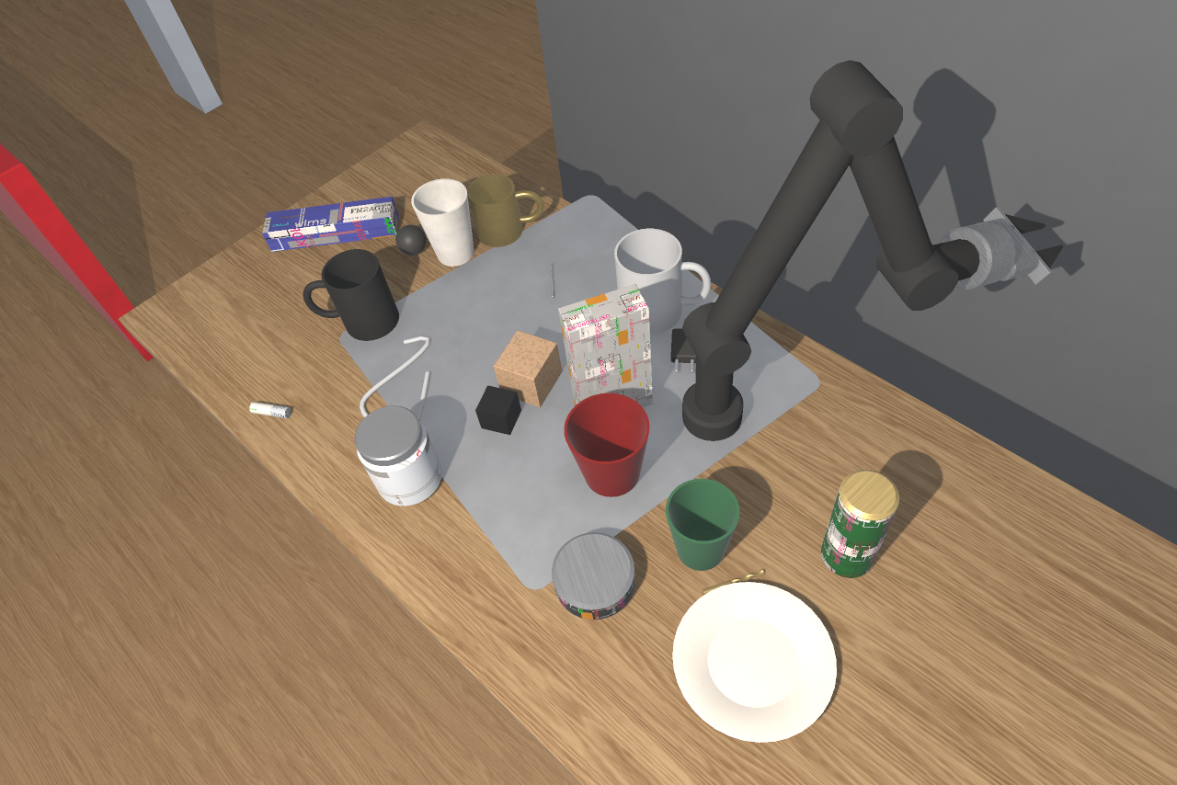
Prompt: How far is the cup at (608, 440) from me, looking through this camera?
Response: roughly 95.5 centimetres

Prompt: Which of the spot at (657, 336) and the can at (859, 522) is the camera farther from?
Response: the spot at (657, 336)

Prompt: Kindly provide the distance between the can at (859, 522) and the cup at (608, 440).
Response: roughly 30.5 centimetres

Prompt: Is the spot at (1165, 10) farther from the camera than the spot at (186, 763), or is it the other way around?
Response: the spot at (186, 763)

Prompt: Give the depth of the spot at (331, 291) relative to the camera.
Response: roughly 104.1 centimetres

Prompt: Tell me the distance from the camera to the spot at (815, 654).
Response: roughly 79.9 centimetres

